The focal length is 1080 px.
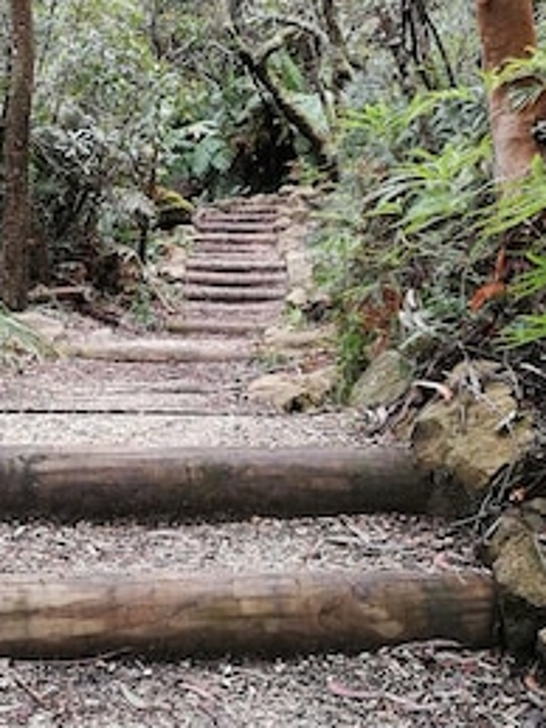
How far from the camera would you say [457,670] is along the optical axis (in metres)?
2.73

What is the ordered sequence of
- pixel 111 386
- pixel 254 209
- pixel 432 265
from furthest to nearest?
pixel 254 209 > pixel 111 386 > pixel 432 265

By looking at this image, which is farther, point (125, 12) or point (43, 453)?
point (125, 12)

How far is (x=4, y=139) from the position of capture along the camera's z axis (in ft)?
25.6

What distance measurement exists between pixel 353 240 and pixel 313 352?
813mm

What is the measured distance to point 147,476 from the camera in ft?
10.7

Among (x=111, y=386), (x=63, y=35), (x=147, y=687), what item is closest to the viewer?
(x=147, y=687)

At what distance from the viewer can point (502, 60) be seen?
410 cm

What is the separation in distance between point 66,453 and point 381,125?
254 centimetres

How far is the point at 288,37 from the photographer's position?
1499 cm

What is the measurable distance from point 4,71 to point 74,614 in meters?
6.40

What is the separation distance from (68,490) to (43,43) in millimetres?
6818

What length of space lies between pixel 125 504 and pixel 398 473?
832 mm

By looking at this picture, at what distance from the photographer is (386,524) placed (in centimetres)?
328

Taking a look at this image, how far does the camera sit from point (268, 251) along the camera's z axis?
1181cm

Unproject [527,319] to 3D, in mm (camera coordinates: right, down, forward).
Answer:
(724, -136, 3193)

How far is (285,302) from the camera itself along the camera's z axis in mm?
9315

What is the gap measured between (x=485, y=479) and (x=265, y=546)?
0.64 metres

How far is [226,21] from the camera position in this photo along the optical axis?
14.3 meters

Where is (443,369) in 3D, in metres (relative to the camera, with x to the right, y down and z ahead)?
(0.55, 0.01, 3.65)

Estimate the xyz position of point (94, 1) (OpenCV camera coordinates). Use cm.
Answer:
(-165, -336, 966)

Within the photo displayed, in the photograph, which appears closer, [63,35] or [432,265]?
[432,265]

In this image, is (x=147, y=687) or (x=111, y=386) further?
(x=111, y=386)
